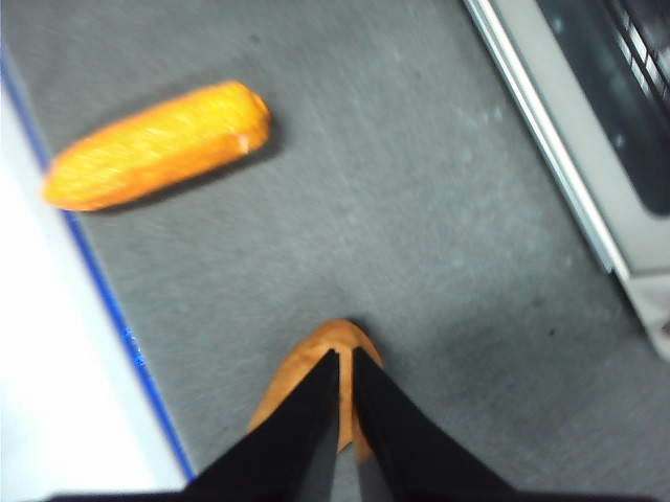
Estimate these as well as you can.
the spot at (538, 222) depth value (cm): 36
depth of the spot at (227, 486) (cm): 7
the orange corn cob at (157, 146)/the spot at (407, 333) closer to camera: orange corn cob at (157, 146)
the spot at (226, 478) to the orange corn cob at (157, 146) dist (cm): 24
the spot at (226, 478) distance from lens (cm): 7
